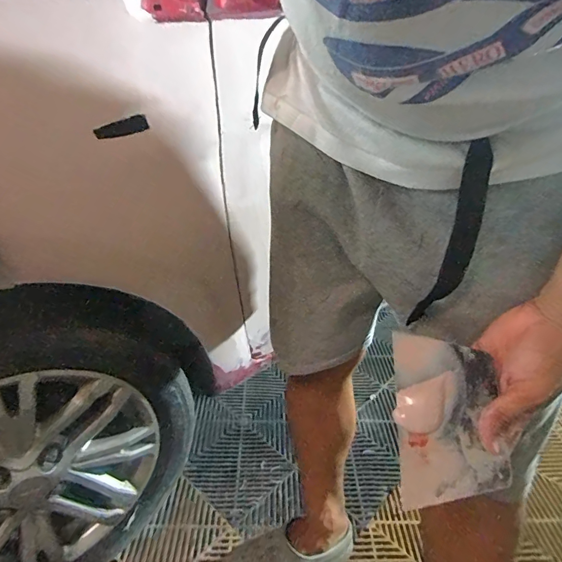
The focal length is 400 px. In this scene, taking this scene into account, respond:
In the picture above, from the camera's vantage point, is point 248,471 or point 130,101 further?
point 248,471

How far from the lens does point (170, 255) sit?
0.599 metres

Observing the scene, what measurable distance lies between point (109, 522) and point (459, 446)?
2.213 feet

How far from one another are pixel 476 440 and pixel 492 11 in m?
0.320

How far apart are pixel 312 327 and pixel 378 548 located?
59.3 centimetres

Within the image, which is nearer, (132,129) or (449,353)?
(449,353)

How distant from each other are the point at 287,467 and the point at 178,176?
0.737 meters

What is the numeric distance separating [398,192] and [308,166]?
10.7 cm

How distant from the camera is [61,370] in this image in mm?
577

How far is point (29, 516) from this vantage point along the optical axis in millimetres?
638

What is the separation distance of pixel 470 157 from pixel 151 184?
41.3cm

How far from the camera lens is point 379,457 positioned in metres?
1.011

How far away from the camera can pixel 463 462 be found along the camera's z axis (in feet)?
1.128

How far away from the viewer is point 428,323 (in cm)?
42.7

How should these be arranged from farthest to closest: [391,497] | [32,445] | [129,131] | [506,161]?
[391,497]
[32,445]
[129,131]
[506,161]

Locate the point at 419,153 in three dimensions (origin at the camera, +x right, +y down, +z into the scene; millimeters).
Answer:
(133, -121, 381)

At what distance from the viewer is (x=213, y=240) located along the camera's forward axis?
64.2 centimetres

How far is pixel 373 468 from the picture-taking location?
98.4cm

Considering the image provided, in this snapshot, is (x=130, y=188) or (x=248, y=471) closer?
(x=130, y=188)

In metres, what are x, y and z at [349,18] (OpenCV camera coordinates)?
(0.042, -0.161, 0.244)

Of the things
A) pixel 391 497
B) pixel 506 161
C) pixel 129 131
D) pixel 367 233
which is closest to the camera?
pixel 506 161

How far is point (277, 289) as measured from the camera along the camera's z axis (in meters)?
0.552

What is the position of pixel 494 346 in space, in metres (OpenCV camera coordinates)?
(0.204, 0.062, 0.380)
